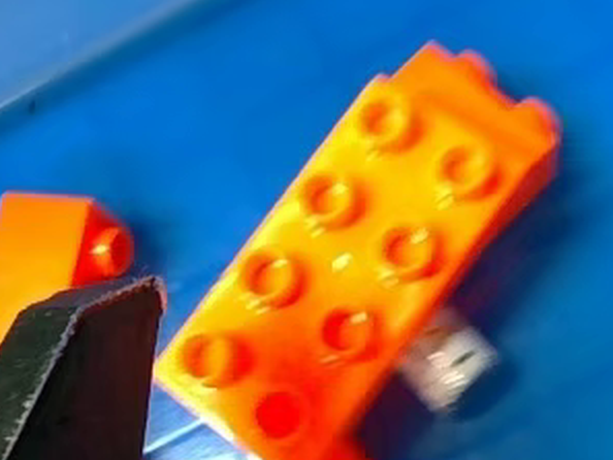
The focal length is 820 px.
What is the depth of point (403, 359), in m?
0.126
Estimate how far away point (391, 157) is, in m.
0.128
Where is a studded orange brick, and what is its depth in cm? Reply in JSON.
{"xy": [353, 260], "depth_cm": 12.4}
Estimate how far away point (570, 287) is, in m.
0.140
